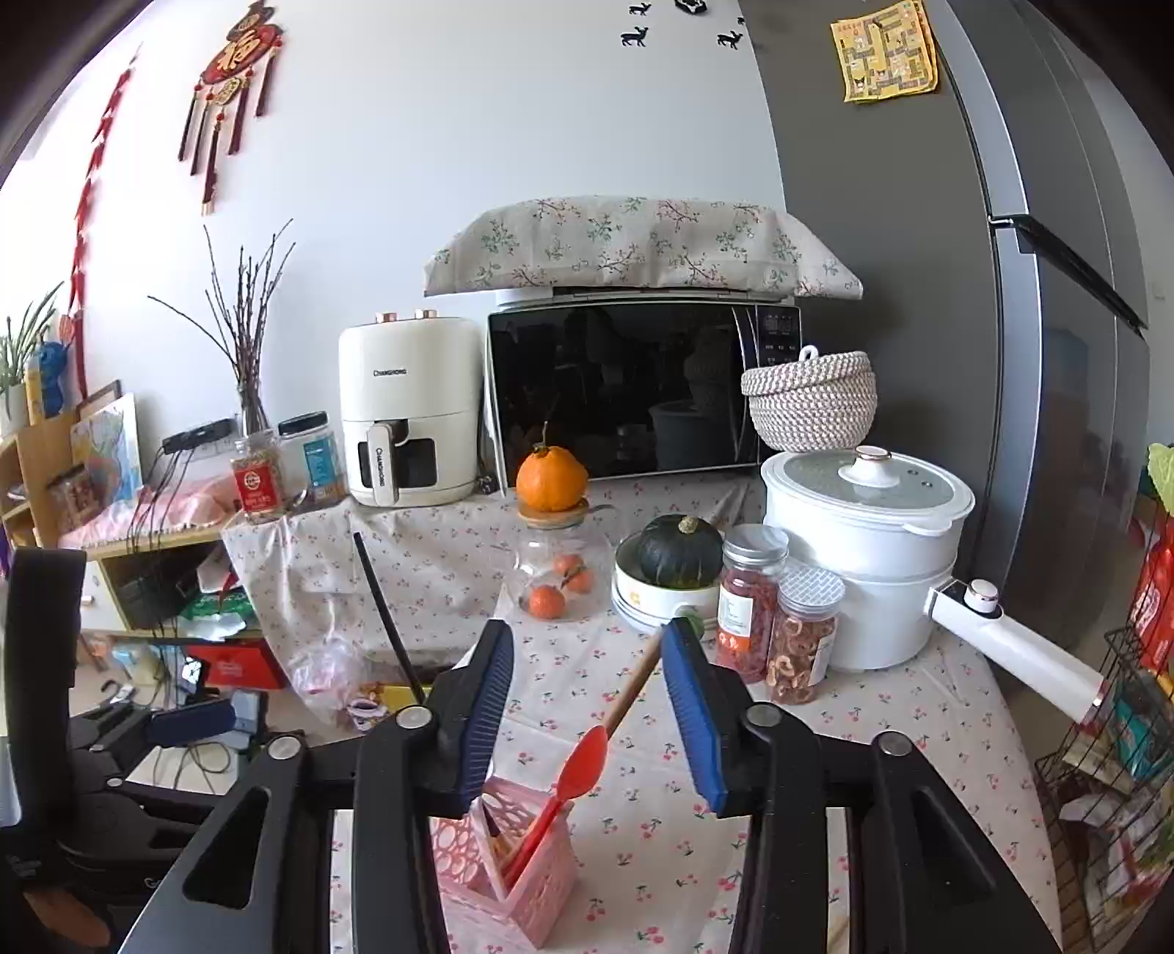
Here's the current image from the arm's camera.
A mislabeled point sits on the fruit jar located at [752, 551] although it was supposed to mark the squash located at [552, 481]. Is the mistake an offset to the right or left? Right
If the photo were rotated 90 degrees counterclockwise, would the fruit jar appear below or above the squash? Above
